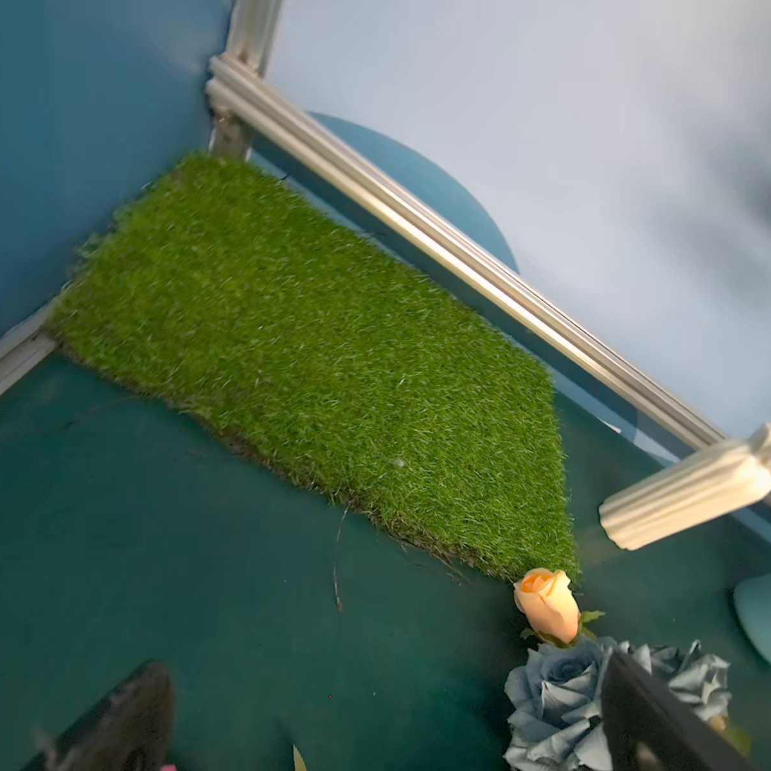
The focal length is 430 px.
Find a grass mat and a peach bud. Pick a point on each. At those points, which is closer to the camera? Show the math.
Grass mat: at (311, 360), depth ~ 36.8 cm
Peach bud: at (549, 604), depth ~ 33.2 cm
Comparison: 33.2 < 36.8
Answer: peach bud
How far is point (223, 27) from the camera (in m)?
0.391
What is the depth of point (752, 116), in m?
0.373
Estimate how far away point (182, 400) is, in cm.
30.0
